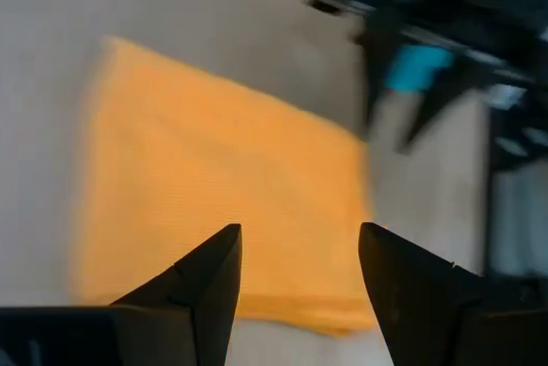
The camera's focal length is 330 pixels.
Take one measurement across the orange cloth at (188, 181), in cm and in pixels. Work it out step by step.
Real size ≈ 18.6 cm
Edge pixels: (86, 169), (364, 203)
Apparent size = √((364 - 86)² + (203 - 169)²) = 280 px
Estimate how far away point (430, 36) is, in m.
0.22
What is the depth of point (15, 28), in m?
0.19
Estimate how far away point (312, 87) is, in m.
0.30
